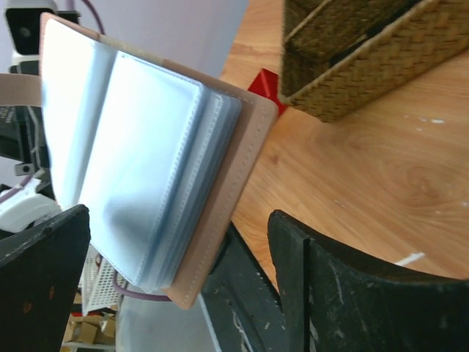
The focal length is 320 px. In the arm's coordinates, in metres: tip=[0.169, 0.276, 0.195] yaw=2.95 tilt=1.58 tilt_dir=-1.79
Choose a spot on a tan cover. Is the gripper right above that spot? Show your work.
Tan cover: at (214, 213)
Where the gripper would land: (429, 279)
Error right in the image ≈ 0.023 m, after correcting for the viewing angle (in raw pixels, the point is left of the landing spot)
Error up in the image ≈ -0.013 m, after correcting for the viewing angle (in raw pixels, the point is above the landing spot)
Image right, in the arm's axes = (cos(yaw), sin(yaw)) = (cos(2.95), sin(2.95)) = (-0.982, 0.190)
Image up, in the arm's axes = (-sin(yaw), cos(yaw)) = (-0.190, -0.982)
Move = error right · image right + error up · image up = 0.023 · (-0.982, 0.190) + (-0.013) · (-0.190, -0.982) = (-0.020, 0.017) m
Goal = tip + move = (0.169, 0.276) + (-0.020, 0.017) = (0.149, 0.293) m
Length of the move = √((-0.020)² + 0.017²) = 0.026 m
Lined up (within 0.02 m)? 0.026 ≥ 0.02, so no
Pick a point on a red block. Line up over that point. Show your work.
Red block: at (264, 86)
Where the gripper would land: (429, 279)
Error right in the image ≈ -0.069 m
Error up in the image ≈ 0.305 m
Image right, in the arm's axes = (cos(yaw), sin(yaw)) = (cos(2.95), sin(2.95)) = (-0.982, 0.190)
Image up, in the arm's axes = (-sin(yaw), cos(yaw)) = (-0.190, -0.982)
Move = error right · image right + error up · image up = -0.069 · (-0.982, 0.190) + 0.305 · (-0.190, -0.982) = (0.010, -0.313) m
Goal = tip + move = (0.169, 0.276) + (0.010, -0.313) = (0.179, -0.037) m
Length of the move = √(0.010² + (-0.313)²) = 0.313 m
Lined up before moving (within 0.02 m)? 0.313 ≥ 0.02, so no
